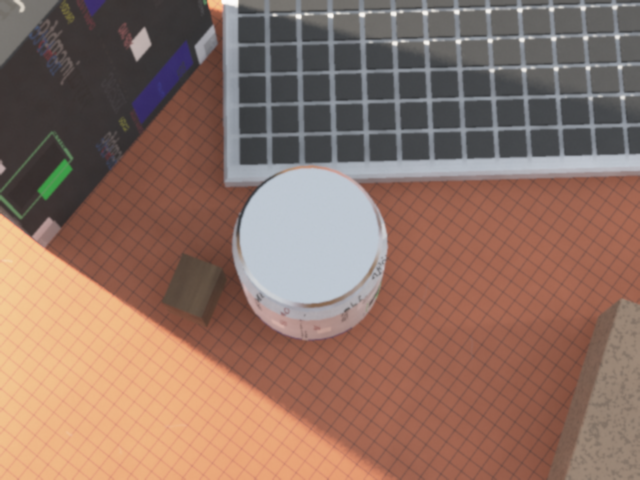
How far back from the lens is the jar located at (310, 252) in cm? Around 62.9cm
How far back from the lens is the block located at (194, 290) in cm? Around 68.8cm
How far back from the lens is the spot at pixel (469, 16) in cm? Around 74.2cm
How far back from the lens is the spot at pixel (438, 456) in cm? Around 69.9cm
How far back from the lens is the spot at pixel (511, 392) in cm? Around 70.7cm
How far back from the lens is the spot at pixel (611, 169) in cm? Around 72.4cm
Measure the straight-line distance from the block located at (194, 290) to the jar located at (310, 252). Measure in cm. Around 9.0cm
